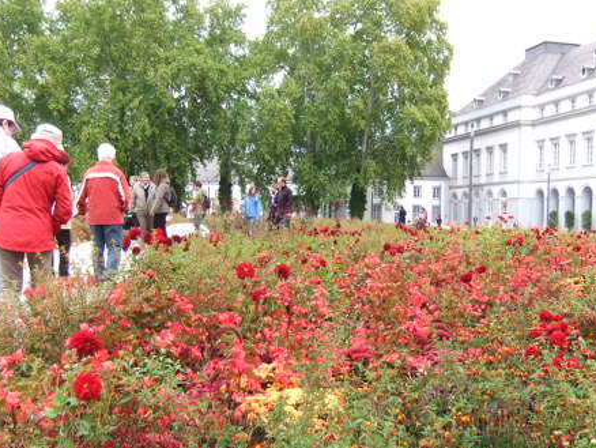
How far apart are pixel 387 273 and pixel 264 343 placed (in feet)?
7.80

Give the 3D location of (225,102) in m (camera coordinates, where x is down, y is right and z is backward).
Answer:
(-6.93, -4.16, -43.65)

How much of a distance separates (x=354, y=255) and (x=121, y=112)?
34217 mm

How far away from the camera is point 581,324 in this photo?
508 centimetres

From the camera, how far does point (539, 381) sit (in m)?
3.87

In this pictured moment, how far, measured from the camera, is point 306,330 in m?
5.20

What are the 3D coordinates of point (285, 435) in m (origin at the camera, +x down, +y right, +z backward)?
(0.83, -0.05, -2.93)

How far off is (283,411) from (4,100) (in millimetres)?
42627

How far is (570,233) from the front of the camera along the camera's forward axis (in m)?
11.8

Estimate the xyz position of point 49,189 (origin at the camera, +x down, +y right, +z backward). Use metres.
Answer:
(-0.29, -2.17, -6.67)

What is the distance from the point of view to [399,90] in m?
42.3

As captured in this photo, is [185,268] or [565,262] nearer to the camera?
[185,268]

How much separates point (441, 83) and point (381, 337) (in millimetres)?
41615

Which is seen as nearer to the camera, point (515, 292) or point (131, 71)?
point (515, 292)

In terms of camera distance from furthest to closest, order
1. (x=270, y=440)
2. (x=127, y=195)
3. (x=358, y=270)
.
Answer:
(x=127, y=195)
(x=358, y=270)
(x=270, y=440)

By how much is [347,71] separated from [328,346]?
1510 inches

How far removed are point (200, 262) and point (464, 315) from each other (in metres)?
2.13

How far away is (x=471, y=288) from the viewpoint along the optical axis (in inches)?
235

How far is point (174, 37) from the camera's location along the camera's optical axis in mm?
42263

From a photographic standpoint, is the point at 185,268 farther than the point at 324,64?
No

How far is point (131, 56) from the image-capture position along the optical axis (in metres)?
41.9

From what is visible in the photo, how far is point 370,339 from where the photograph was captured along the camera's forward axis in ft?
16.0

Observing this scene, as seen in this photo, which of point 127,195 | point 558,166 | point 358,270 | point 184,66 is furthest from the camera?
point 558,166
